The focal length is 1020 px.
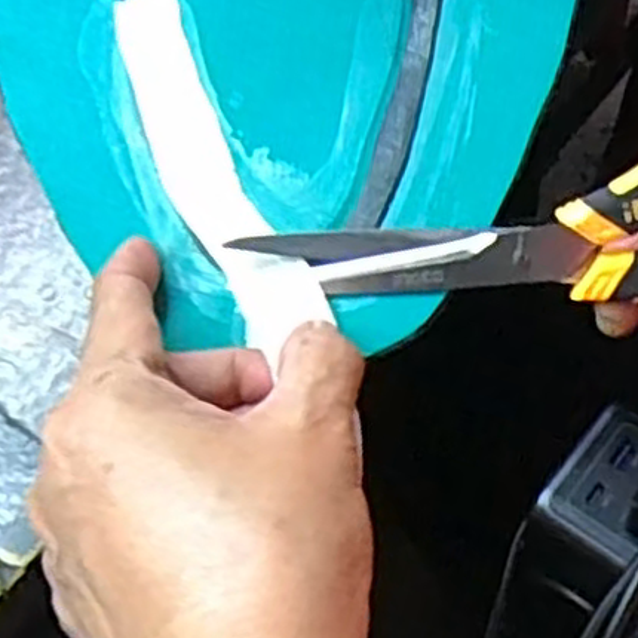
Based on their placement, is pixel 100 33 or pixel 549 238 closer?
pixel 549 238

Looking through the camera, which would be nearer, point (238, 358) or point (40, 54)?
point (238, 358)

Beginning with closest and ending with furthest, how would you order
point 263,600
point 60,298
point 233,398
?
point 263,600
point 233,398
point 60,298

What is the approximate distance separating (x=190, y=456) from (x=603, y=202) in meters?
0.14

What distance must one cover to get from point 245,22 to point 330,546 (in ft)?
0.63

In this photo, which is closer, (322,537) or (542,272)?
(322,537)

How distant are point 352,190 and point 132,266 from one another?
0.07 m

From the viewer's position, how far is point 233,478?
21.7cm

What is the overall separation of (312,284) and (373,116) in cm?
6.1

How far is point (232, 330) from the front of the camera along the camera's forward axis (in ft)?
0.99

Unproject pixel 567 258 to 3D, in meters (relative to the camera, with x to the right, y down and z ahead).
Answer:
(0.071, -0.017, 0.287)

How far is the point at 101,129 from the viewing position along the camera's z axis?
0.33 meters

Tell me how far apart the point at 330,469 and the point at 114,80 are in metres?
0.17

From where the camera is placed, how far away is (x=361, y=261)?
298 millimetres

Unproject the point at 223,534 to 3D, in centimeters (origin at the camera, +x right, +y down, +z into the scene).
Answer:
(-1.9, 4.3, 20.8)

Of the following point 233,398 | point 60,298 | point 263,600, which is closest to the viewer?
point 263,600

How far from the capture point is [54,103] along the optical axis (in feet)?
1.12

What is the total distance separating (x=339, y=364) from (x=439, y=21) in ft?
0.46

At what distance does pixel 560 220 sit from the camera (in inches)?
11.24

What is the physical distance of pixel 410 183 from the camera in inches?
12.27

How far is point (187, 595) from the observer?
0.20 meters

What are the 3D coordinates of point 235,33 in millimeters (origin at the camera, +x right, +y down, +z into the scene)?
(-27, -94, 335)

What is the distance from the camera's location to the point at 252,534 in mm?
208
